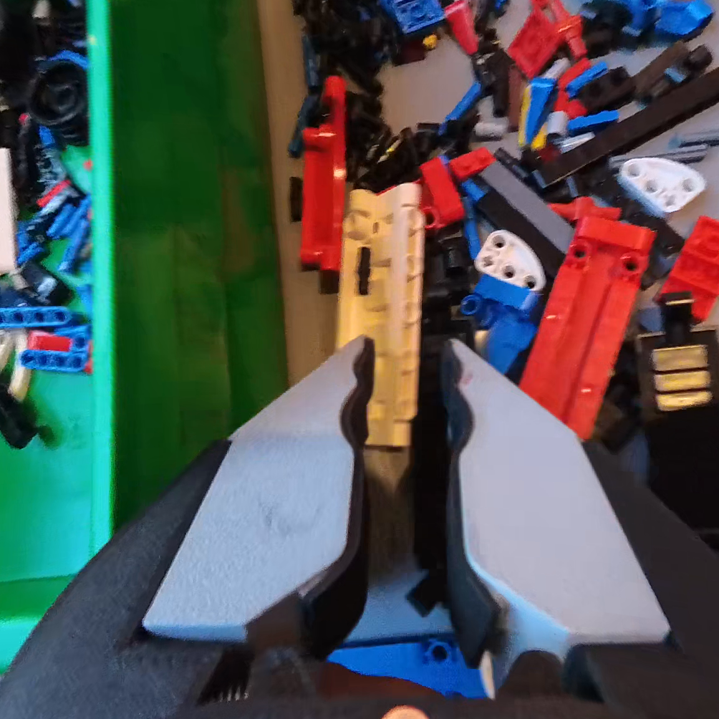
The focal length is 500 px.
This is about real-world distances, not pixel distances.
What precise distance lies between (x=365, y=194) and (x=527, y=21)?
87mm

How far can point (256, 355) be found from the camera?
15.8 cm

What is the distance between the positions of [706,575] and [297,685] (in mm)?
57

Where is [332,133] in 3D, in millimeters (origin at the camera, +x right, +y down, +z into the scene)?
(-9, -85, 199)

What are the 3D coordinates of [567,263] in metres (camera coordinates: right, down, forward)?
(0.069, -0.031, 0.159)

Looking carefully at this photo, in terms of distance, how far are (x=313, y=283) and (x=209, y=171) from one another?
0.201ft

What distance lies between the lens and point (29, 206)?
24.0 cm

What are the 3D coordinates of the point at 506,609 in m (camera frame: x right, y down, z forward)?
(0.020, 0.034, 0.064)

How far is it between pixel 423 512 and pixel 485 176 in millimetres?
119

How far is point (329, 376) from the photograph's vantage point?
0.12 metres

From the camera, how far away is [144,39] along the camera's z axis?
122 mm

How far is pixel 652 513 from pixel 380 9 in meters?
0.21

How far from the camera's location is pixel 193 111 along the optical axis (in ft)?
0.47

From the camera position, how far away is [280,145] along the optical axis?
8.50 inches

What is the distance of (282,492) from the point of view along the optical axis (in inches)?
3.30

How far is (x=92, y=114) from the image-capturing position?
10.3cm

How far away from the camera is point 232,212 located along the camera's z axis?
0.16m
